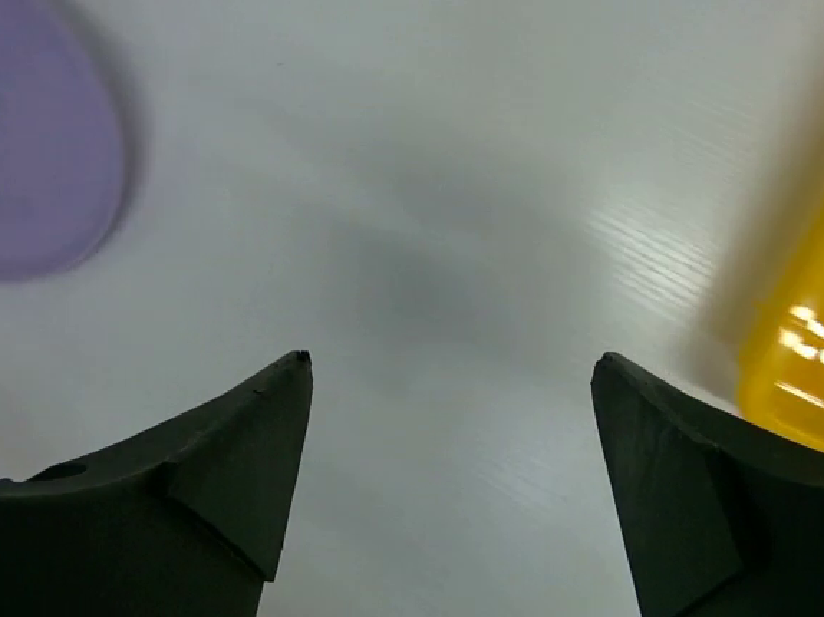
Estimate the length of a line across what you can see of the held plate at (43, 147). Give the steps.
Actual size: about 15.9 cm
Edges: (63, 6), (63, 270)
Size in the image = 270 - 6 = 264 px
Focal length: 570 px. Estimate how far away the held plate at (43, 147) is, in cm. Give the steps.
Distance = focal length * actual size / size in the image = 570 * 15.9 / 264 = 34.3 cm
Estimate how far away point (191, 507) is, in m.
0.081
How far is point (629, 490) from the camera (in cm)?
12.0
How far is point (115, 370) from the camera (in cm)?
35.2
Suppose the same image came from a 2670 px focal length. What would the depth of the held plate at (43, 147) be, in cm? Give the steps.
Distance = focal length * actual size / size in the image = 2670 * 15.9 / 264 = 160.8 cm
